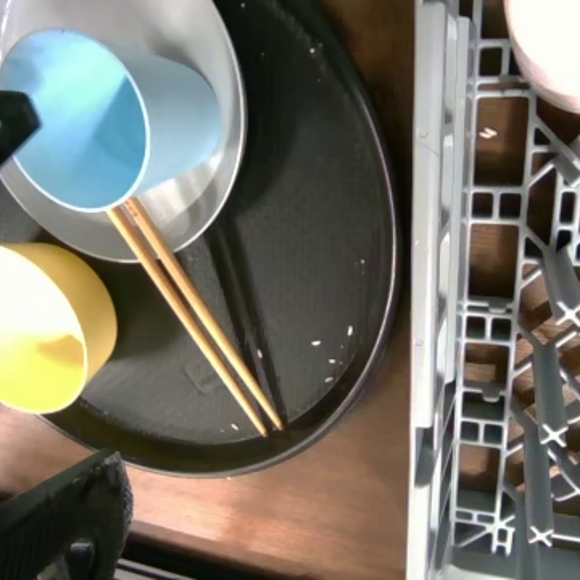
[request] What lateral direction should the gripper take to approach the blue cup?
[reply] Left.
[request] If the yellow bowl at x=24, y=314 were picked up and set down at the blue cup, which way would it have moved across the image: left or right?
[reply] Right.
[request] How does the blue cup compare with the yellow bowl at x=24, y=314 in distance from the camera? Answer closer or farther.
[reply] Closer.
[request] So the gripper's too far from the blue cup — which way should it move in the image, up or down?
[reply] Up.
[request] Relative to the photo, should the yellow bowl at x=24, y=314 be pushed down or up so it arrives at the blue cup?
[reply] Up.
